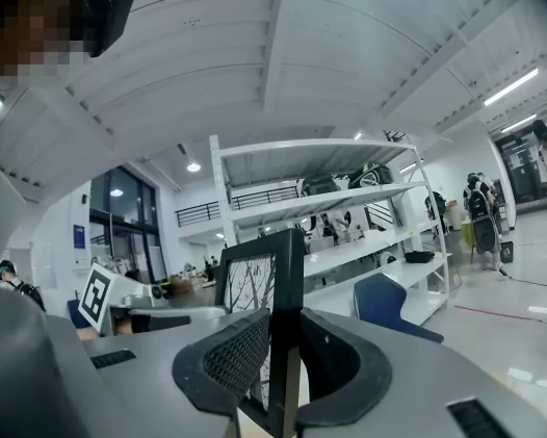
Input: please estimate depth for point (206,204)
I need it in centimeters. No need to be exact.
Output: Around 718 cm
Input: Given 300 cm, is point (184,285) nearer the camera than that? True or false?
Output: False
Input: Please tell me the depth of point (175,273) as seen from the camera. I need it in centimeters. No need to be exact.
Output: Around 563 cm
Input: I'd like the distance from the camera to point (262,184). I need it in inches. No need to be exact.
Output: Around 67 in
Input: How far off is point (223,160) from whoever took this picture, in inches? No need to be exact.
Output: Around 42 in
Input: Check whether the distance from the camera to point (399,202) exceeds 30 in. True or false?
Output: True
